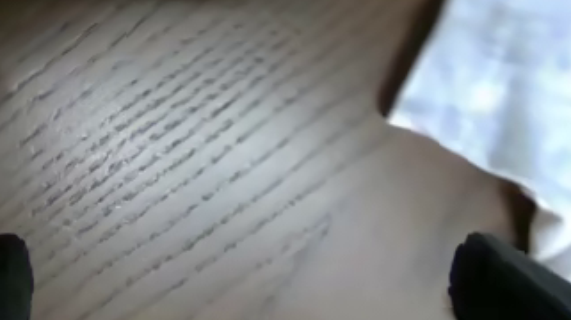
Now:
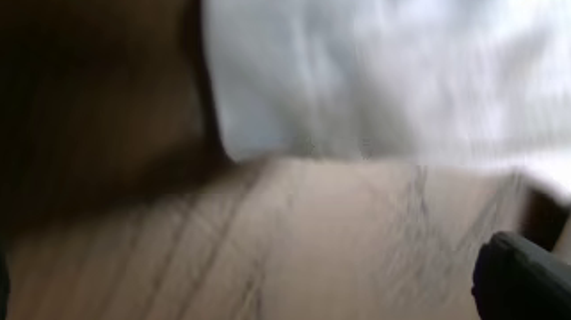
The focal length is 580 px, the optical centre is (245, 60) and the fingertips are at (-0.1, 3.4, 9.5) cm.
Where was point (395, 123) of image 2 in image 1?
[527, 153]
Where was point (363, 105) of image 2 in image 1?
[513, 128]
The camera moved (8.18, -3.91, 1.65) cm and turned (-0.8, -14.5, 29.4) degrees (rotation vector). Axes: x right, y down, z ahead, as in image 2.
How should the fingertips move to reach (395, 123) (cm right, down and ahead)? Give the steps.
In image 1: (527, 153)
Lens distortion: small
Without the rotation = (527, 153) rotated by (0.8, 14.5, -29.4) degrees = (743, -58)
Parallax in x = 743 - 395 = 348 px
Pixels from centre = 743 - 245 = 498 px
Depth = (focal length * move right - pixels from centre * move ahead) / parallax = (580 * 8.18 - 498 * 1.65) / 348 = (4744.4 - 821.7) / 348 = 3922.7 / 348 = 11.3 cm
Right of the camera = (x - centre x) * depth / focal length = (395 - 245) * 11.3 / 580 = 2.9 cm
Down from the camera = (y - centre y) * depth / focal length = (123 - 60) * 11.3 / 580 = 1.2 cm
Offset = (right, down, depth) - fingertips = (2.9, 1.2, 11.3) - (-0.1, 3.4, 9.5) = (3.0, -2.2, 1.8) cm
Between the fingers? no
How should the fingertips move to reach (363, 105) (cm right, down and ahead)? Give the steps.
In image 1: (513, 128)
Lens distortion: small
Without the rotation = (513, 128) rotated by (0.8, 14.5, -29.4) degrees = (710, -75)
Parallax in x = 710 - 363 = 347 px
Pixels from centre = 710 - 245 = 465 px
Depth = (focal length * move right - pixels from centre * move ahead) / parallax = (580 * 8.18 - 465 * 1.65) / 347 = (4744.4 - 767.25) / 347 = 3977.15 / 347 = 11.5 cm
Right of the camera = (x - centre x) * depth / focal length = (363 - 245) * 11.5 / 580 = 2.3 cm
Down from the camera = (y - centre y) * depth / focal length = (105 - 60) * 11.5 / 580 = 0.9 cm
Offset = (right, down, depth) - fingertips = (2.3, 0.9, 11.5) - (-0.1, 3.4, 9.5) = (2.4, -2.5, 2.0) cm
Between the fingers? no
